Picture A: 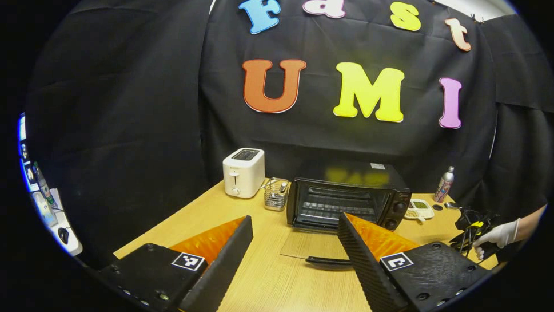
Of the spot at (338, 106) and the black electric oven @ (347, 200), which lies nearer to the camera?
The black electric oven @ (347, 200).
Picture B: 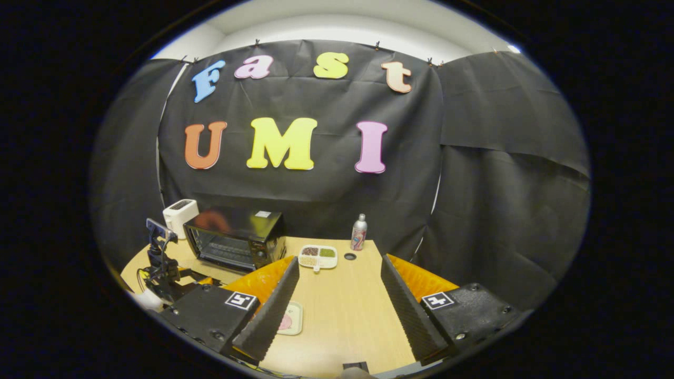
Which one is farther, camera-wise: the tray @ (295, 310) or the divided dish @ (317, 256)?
The divided dish.
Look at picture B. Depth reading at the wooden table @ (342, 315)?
Around 35.3 cm.
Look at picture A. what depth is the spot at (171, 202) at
Around 79.1 cm.
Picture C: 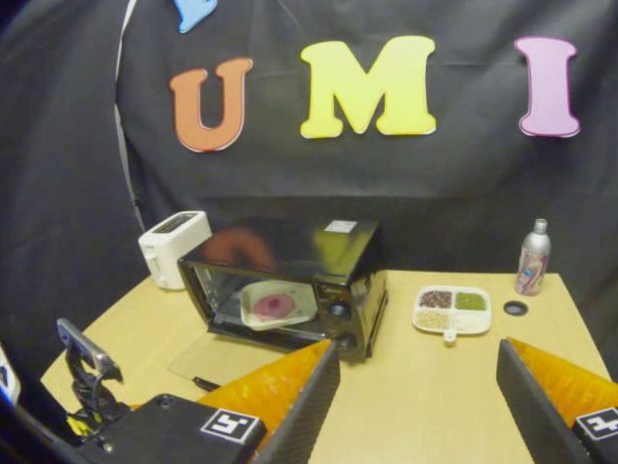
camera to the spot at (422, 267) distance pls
Around 85.7 cm.
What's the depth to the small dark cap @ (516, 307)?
Around 52.9 cm.
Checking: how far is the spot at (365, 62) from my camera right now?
Around 71.0 cm.
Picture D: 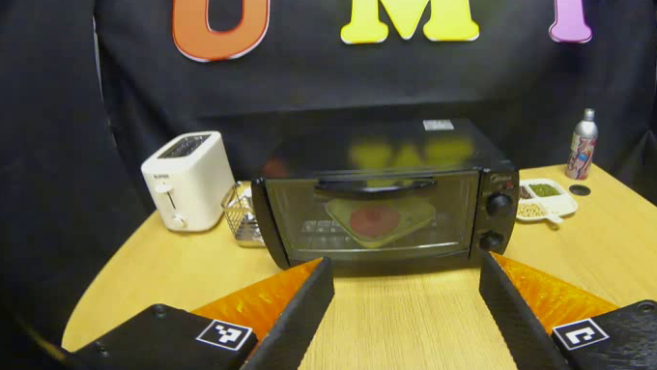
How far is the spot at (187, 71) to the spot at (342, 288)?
Around 64.2 cm.
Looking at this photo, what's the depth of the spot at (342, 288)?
Around 41.2 cm.
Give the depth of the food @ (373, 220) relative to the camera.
Around 37.1 cm.
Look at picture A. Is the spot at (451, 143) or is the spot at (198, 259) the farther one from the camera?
The spot at (451, 143).
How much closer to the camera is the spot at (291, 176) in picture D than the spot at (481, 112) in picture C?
28.7 cm.
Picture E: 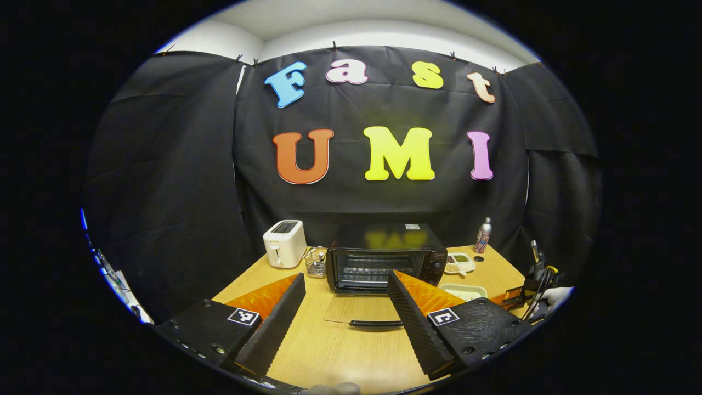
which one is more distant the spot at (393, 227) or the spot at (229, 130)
The spot at (229, 130).
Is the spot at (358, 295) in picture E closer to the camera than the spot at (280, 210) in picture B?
Yes.
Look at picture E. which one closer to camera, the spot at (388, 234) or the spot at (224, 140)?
The spot at (388, 234).
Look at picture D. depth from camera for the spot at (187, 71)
Around 66.4 cm.
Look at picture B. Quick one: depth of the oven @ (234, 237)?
Around 41.9 cm.
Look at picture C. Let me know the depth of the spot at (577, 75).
Around 48.4 cm.
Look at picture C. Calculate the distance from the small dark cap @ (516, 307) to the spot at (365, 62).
Around 76.5 cm.
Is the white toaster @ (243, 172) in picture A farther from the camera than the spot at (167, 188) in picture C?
No.
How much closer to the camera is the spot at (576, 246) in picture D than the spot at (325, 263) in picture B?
22.9 cm.
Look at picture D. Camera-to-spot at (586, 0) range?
Around 44.9 cm.
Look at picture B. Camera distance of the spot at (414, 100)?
Around 79.9 cm.
